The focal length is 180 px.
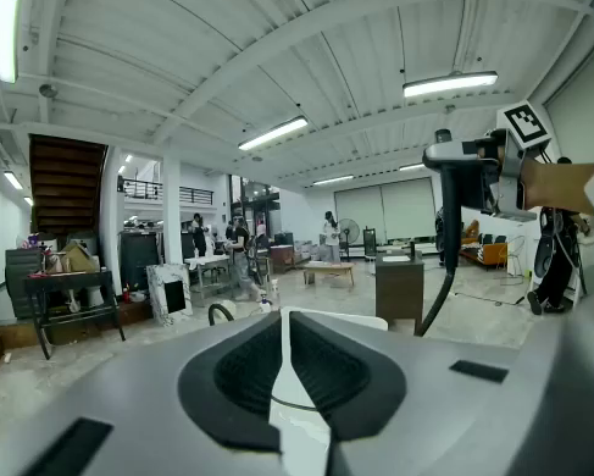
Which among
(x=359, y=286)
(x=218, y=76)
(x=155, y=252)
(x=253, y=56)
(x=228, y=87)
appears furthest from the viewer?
(x=359, y=286)

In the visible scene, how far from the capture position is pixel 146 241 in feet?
7.684

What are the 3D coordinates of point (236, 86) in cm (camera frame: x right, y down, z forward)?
(-66.5, -172.7, 162.5)

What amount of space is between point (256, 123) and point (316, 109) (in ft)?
3.049

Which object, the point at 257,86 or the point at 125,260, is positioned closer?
the point at 257,86

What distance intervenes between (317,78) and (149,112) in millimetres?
2197

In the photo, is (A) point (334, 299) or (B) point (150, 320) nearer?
(B) point (150, 320)

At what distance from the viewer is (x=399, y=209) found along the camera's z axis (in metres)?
4.953

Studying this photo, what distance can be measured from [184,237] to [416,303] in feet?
11.557

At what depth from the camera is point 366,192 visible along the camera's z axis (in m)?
5.158

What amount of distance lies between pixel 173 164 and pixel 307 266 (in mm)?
3060

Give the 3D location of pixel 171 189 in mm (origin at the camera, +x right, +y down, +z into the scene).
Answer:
(-2022, -766, 2511)

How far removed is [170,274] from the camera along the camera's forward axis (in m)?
2.097

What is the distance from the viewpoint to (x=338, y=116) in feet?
8.065

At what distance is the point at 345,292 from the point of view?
3295 millimetres

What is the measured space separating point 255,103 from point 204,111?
0.714 meters

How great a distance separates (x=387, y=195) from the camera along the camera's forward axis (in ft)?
16.467

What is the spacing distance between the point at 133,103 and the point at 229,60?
1.115m

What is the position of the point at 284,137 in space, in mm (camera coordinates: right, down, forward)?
(-196, -1795, 2992)

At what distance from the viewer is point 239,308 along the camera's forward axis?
2739 millimetres

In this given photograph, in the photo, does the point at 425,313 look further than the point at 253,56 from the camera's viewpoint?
Yes

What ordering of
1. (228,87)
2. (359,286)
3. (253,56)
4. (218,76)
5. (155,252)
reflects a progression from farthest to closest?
(359,286), (155,252), (228,87), (218,76), (253,56)

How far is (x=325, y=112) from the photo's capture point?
2359 millimetres
